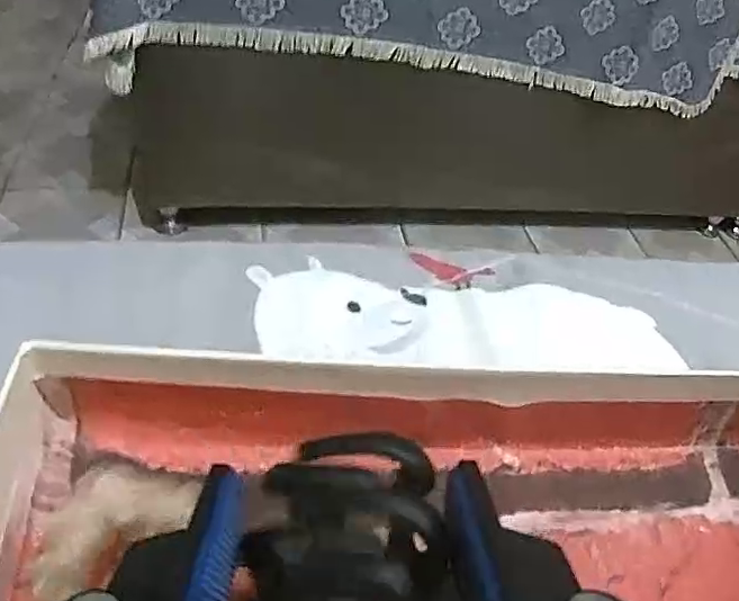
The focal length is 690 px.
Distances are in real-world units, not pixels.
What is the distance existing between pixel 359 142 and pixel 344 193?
0.410 ft

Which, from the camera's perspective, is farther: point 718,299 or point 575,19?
point 575,19

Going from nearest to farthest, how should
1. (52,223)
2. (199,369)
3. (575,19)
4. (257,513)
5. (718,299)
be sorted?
(257,513) < (199,369) < (718,299) < (575,19) < (52,223)

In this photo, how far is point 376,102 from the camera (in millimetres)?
1253

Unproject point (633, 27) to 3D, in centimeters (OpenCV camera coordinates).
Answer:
(52.2, -53.1, 121.3)

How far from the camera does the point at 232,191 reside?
135.3cm

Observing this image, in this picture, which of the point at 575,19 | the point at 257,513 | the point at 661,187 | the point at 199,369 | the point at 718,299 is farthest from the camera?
the point at 661,187

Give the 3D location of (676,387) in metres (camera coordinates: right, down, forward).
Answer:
(0.094, 0.026, 0.196)

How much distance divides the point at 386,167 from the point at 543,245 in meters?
0.427

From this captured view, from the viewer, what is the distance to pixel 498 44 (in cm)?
120.1

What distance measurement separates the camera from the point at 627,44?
1.237 metres

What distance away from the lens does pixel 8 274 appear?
0.226 meters

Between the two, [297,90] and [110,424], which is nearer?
[110,424]

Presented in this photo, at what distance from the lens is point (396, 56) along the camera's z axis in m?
1.189

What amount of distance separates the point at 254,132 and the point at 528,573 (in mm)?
1248

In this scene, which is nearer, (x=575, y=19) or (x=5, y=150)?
(x=575, y=19)

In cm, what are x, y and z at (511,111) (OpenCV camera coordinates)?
(28.2, -37.1, 131.5)

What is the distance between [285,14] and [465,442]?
3.456 feet

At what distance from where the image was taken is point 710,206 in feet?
5.266

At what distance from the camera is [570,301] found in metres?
0.255

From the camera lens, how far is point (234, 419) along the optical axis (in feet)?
0.602

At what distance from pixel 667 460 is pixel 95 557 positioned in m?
0.171

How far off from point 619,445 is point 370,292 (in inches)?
3.91
